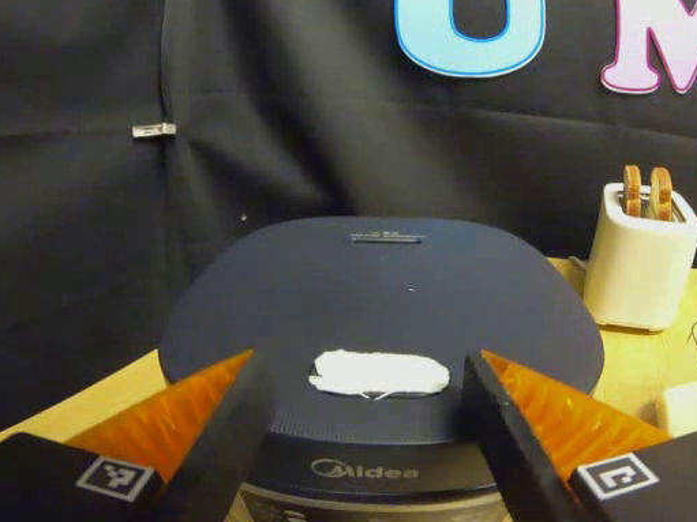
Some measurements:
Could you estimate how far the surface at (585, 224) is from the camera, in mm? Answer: around 731 millimetres
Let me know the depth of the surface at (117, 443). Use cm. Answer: around 9.6 centimetres
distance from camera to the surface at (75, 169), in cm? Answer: around 69.7 centimetres
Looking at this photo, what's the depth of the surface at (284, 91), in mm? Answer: around 800 millimetres
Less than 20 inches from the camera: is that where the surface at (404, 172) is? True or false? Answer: false
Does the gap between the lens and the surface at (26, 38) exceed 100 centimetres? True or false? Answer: false
